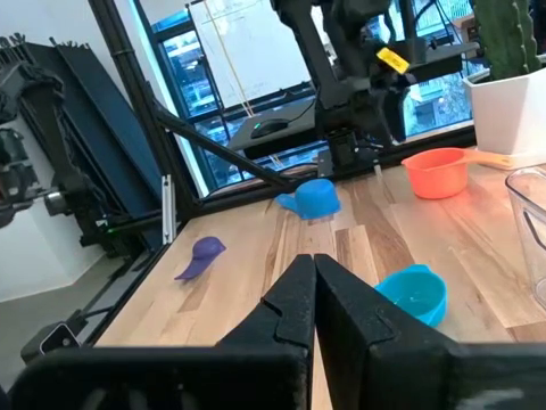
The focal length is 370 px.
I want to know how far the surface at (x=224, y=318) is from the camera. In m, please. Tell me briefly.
It's 0.43 m away.
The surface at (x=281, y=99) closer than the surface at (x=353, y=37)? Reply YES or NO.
NO
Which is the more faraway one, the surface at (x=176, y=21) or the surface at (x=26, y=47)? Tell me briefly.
My answer is the surface at (x=176, y=21).
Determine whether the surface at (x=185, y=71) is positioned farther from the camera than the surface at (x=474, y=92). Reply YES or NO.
YES
